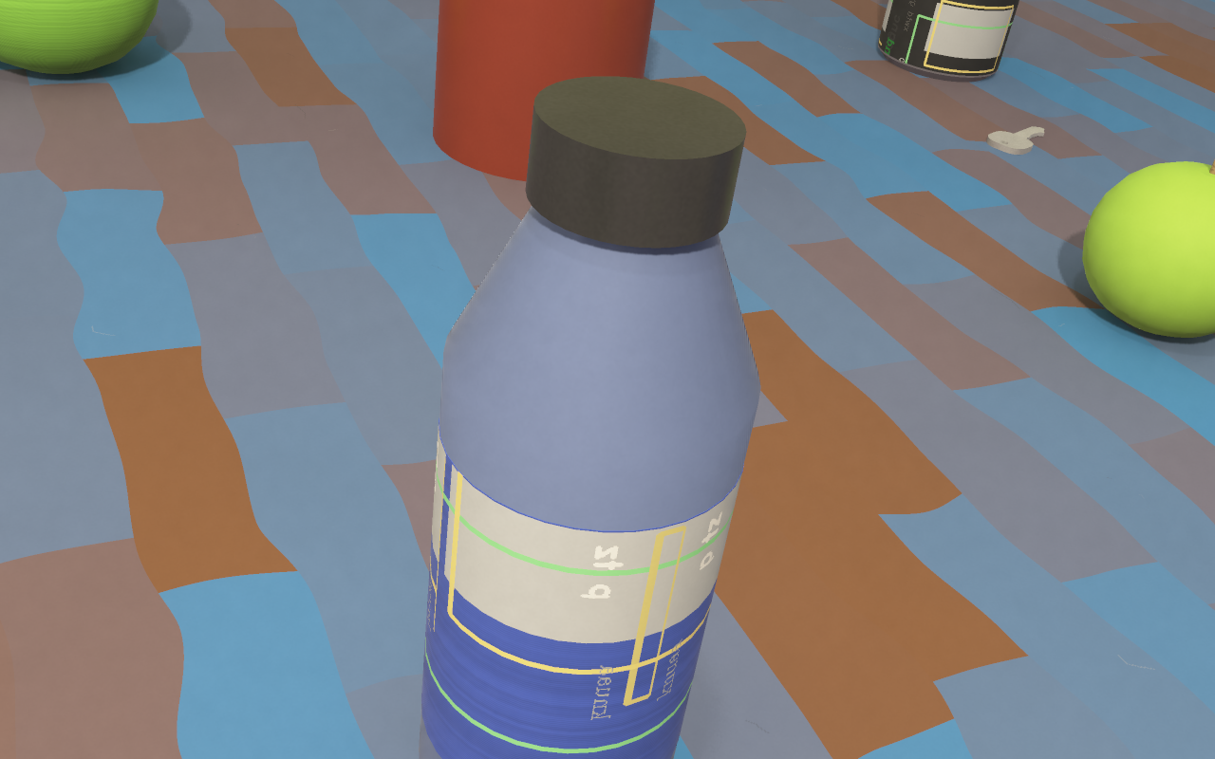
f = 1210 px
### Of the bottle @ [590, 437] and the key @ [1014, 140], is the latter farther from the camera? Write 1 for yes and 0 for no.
1

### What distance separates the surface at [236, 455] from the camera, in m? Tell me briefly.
Around 0.308 m.

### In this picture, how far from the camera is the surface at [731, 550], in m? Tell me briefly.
Around 0.302 m.

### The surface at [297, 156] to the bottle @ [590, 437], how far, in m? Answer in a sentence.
They're about 0.327 m apart.

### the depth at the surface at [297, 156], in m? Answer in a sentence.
The depth is 0.462 m.

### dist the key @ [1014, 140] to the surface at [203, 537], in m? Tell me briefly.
Just about 0.432 m.

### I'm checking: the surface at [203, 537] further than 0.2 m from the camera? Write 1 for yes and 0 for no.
1

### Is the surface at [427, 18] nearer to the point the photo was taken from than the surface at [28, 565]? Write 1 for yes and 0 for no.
0

